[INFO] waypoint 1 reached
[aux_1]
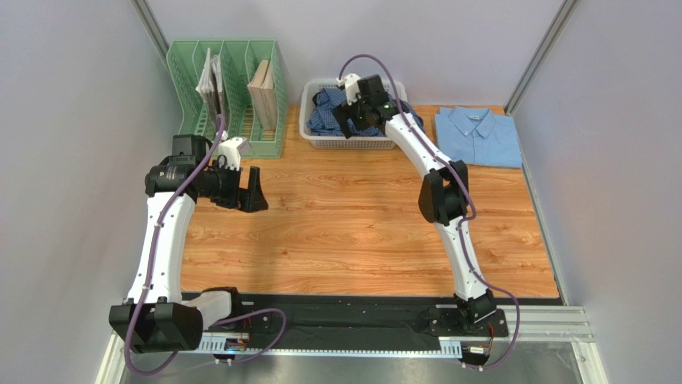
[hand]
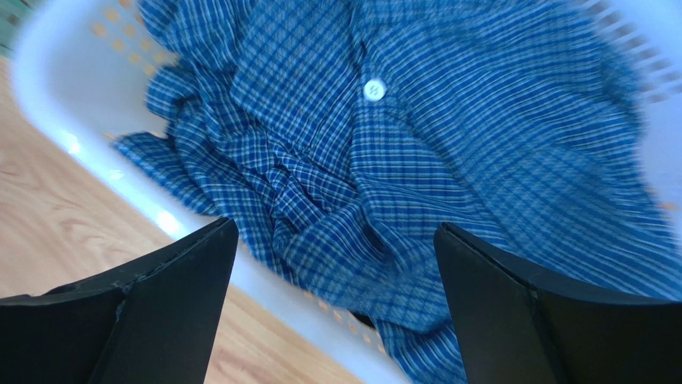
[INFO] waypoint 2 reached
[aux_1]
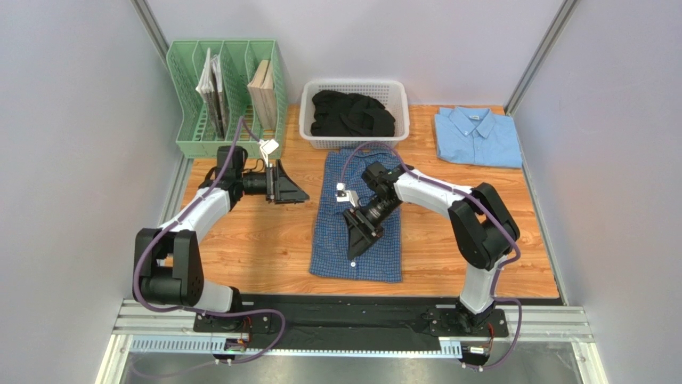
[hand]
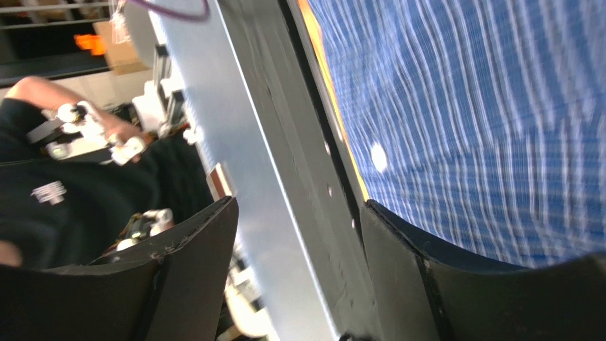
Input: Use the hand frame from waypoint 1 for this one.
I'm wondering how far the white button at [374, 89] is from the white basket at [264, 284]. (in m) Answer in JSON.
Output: {"estimate_m": 0.149}
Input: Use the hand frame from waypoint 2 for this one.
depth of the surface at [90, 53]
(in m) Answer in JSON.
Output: {"estimate_m": 3.626}
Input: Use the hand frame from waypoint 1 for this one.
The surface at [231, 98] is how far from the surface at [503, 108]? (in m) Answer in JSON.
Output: {"estimate_m": 0.187}
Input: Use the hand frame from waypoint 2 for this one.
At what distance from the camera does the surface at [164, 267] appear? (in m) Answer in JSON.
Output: {"estimate_m": 0.072}
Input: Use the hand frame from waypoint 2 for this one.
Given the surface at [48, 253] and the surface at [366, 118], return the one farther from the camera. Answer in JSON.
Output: {"estimate": "surface at [48, 253]"}
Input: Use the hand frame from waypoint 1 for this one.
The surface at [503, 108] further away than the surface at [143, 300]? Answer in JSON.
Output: {"estimate": true}
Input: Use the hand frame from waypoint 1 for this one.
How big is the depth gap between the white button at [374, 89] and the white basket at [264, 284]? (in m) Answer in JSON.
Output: {"estimate_m": 0.068}
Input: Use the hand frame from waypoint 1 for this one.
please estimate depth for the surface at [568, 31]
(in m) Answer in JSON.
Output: {"estimate_m": 0.218}
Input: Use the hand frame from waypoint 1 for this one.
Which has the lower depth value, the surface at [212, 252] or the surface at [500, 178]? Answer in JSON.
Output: {"estimate": "surface at [212, 252]"}
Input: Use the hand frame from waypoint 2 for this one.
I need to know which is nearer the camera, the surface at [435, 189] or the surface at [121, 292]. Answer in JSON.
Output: {"estimate": "surface at [121, 292]"}
